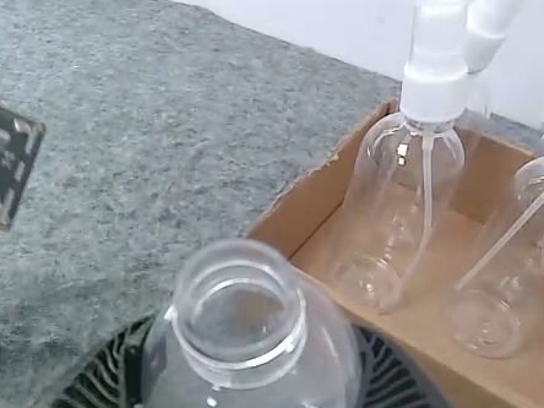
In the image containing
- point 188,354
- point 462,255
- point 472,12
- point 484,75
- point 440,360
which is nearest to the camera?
point 188,354

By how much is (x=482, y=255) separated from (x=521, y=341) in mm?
48

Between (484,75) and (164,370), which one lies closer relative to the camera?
(164,370)

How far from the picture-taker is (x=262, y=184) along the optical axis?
34.0cm

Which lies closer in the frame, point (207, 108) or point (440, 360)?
point (440, 360)

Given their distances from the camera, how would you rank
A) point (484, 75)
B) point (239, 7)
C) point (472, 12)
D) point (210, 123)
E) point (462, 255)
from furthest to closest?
point (239, 7) > point (484, 75) > point (210, 123) > point (462, 255) > point (472, 12)

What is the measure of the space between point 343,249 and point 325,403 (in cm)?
18.8

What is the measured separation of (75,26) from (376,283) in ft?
1.11

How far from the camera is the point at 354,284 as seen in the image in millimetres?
286

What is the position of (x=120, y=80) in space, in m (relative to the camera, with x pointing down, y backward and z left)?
(-0.091, -0.408, 0.112)

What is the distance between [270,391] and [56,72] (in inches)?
14.20

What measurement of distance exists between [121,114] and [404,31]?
0.23m

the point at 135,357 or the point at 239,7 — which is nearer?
the point at 135,357

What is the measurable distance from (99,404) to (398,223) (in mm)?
179

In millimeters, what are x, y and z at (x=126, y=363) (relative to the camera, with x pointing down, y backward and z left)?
(33, -111, 30)

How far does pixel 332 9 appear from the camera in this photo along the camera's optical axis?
0.46 m

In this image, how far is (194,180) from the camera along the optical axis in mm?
334

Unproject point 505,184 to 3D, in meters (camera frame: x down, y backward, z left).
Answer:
(-0.011, -0.315, -0.131)

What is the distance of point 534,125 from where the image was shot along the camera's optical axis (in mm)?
432

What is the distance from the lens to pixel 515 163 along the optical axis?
12.04 inches

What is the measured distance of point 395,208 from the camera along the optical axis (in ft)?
0.80

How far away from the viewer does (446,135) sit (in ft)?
0.70

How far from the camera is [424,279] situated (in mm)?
295
